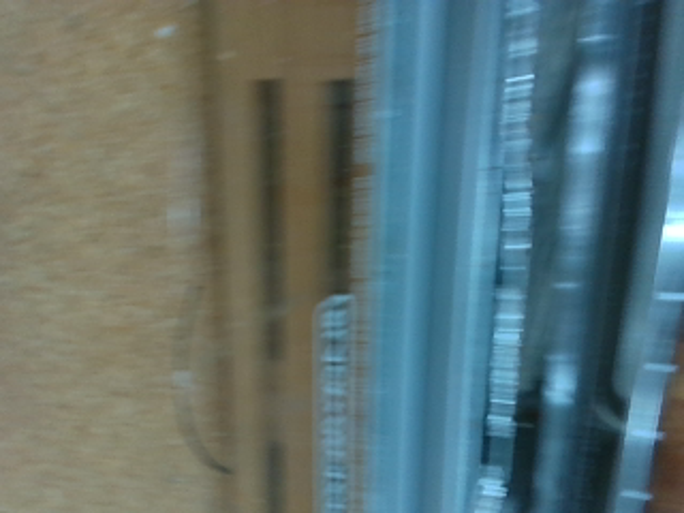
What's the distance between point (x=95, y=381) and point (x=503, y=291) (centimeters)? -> About 11.5 cm
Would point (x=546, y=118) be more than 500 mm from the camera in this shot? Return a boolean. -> False
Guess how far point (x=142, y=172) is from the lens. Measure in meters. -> About 0.179 m
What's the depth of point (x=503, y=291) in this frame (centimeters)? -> About 18.3 cm
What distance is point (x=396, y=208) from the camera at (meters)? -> About 0.175 m
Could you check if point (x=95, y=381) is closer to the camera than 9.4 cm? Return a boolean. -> False
